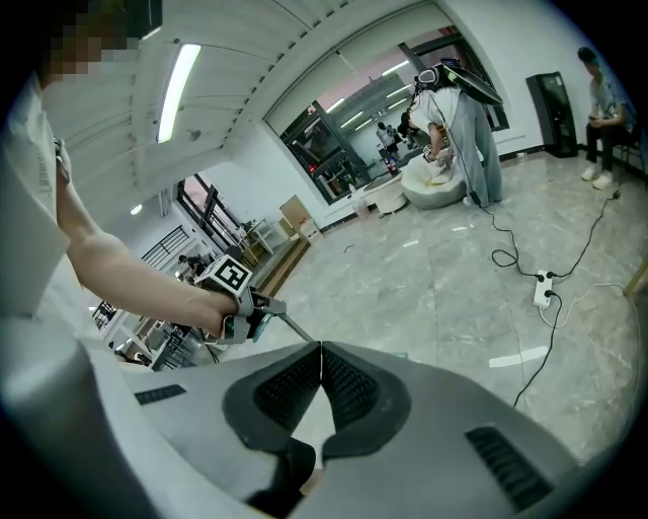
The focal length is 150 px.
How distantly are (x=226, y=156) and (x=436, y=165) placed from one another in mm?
3831

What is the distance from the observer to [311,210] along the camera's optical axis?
295.0 cm

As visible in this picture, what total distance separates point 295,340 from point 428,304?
1089mm

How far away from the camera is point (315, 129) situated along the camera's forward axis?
211.9 cm

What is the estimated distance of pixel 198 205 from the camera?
4.622m

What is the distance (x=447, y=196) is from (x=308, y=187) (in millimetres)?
2229

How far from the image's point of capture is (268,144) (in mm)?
2273

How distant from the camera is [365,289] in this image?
1.239m

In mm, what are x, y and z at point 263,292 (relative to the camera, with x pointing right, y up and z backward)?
(-964, -407, -2371)

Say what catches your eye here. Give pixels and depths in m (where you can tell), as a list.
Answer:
- handle (294, 325)
- floor (456, 294): 0.720 m

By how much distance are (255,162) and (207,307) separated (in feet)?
11.209

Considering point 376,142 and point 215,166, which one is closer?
point 376,142

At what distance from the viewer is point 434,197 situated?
4.310 feet

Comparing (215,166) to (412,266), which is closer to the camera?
(412,266)

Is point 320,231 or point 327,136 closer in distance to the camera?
point 327,136

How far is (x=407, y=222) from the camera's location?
156.3 centimetres

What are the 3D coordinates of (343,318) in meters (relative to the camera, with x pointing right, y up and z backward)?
(0.156, -0.395, -1.139)

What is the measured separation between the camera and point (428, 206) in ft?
4.692
